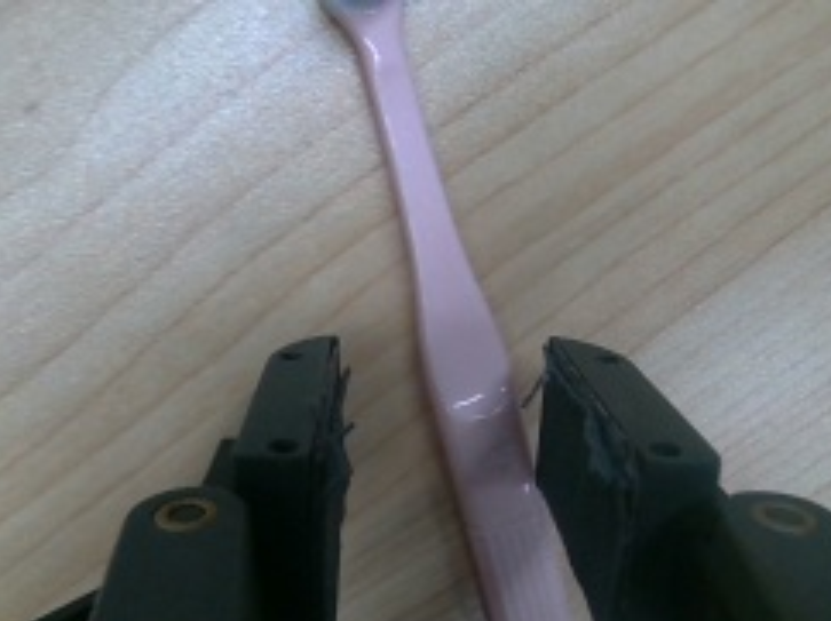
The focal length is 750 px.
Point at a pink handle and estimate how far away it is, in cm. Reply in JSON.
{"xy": [458, 351], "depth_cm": 11.4}
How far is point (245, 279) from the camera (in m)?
0.11
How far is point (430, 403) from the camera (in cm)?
11.6
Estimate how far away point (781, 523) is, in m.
0.07
